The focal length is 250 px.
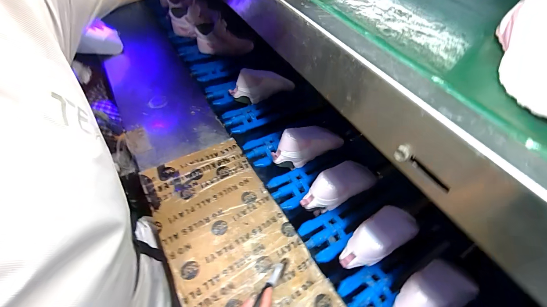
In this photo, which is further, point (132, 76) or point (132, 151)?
point (132, 76)

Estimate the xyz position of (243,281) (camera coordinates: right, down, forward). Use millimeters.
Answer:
(-56, 238, 465)

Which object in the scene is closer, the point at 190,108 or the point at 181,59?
the point at 190,108

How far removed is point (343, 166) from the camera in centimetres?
59.3

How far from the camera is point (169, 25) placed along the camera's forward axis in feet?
3.380

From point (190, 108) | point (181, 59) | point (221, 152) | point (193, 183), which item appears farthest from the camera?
point (181, 59)

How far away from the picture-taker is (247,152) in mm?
681

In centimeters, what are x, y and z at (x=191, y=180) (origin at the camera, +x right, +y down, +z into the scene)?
(-19.1, 6.4, 58.5)

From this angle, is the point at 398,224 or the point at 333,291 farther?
the point at 398,224

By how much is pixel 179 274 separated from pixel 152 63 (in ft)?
2.436

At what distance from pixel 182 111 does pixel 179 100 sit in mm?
62

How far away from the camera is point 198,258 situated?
1.592 ft

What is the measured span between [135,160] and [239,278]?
36.9 centimetres

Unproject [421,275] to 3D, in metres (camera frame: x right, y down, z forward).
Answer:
(0.264, 0.218, 0.447)

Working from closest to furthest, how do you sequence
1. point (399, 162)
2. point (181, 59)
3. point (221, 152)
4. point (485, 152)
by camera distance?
point (485, 152), point (399, 162), point (221, 152), point (181, 59)

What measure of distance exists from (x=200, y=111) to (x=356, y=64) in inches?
22.48

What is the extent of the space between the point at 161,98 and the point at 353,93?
678mm

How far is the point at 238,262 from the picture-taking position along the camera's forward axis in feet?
1.579

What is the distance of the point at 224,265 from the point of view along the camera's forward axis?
18.79 inches

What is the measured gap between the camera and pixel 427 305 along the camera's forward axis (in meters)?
0.409

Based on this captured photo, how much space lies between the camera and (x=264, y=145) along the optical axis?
27.78 inches

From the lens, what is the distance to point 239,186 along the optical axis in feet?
1.923

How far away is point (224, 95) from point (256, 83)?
125 millimetres
